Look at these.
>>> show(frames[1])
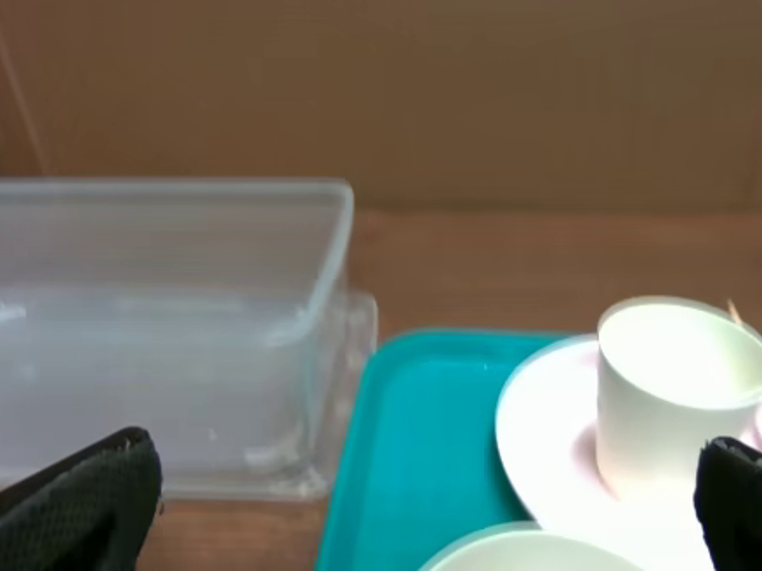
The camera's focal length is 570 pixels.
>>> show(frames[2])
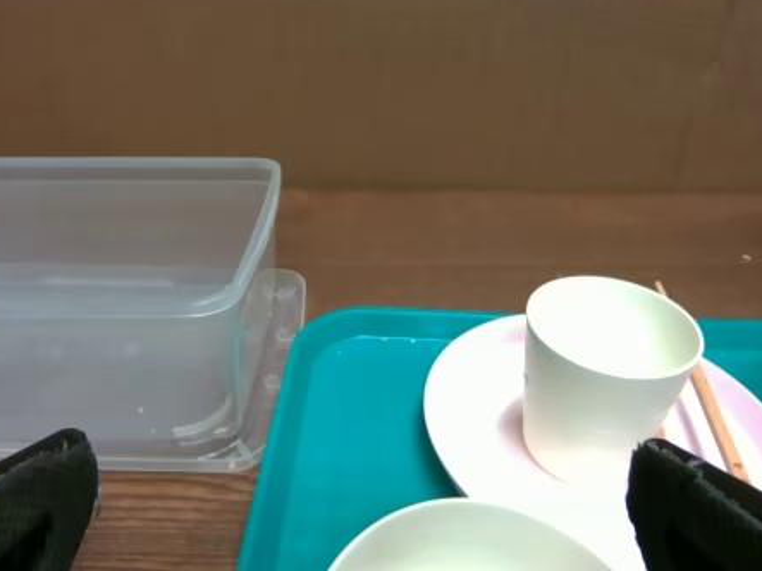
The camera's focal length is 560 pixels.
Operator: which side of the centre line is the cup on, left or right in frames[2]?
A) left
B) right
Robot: B)
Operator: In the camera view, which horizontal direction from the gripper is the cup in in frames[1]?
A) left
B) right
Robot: B)
